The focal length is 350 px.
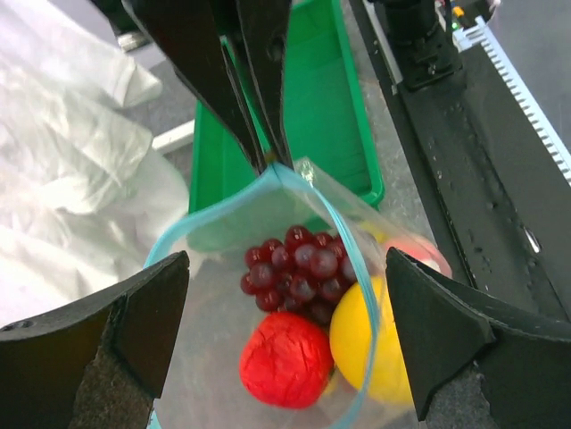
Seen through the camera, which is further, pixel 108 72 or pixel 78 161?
pixel 78 161

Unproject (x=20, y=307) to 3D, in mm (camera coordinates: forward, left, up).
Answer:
(389, 305, -102)

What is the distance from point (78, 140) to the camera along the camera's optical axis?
0.279 meters

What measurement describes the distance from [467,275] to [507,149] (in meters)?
0.146

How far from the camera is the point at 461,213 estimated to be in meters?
0.370

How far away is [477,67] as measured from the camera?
0.429m

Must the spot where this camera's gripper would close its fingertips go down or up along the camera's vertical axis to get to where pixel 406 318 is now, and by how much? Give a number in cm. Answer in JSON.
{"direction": "down", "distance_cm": 1.8}

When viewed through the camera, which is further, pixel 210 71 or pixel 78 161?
pixel 78 161

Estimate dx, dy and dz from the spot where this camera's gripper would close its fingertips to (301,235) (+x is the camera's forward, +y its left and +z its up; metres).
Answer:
(0.126, -0.010, 0.003)

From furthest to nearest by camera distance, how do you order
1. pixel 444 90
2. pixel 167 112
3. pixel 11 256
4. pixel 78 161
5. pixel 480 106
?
pixel 167 112 > pixel 444 90 > pixel 480 106 > pixel 11 256 > pixel 78 161

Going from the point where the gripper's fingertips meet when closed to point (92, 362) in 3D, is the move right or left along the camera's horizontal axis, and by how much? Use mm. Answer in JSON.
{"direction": "left", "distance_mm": 42}

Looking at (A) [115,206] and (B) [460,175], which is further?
(A) [115,206]

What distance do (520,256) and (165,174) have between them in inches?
15.99

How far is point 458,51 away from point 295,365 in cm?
43.6

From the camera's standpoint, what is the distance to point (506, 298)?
1.058 ft

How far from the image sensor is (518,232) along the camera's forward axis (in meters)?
0.338

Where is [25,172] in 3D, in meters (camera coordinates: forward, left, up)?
(0.292, 0.224, 0.036)

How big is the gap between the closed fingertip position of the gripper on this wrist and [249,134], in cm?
5.9

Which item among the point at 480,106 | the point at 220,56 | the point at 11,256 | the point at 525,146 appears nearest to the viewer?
the point at 220,56

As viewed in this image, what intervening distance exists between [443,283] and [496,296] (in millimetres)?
267

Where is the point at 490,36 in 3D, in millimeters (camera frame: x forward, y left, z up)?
(441, -255, 229)

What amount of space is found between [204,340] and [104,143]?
0.267m

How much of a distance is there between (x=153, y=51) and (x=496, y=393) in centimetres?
86.6

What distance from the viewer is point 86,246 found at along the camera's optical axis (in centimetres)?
36.4

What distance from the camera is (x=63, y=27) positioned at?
0.248m

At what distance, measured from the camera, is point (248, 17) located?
0.115 metres

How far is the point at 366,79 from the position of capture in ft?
1.645
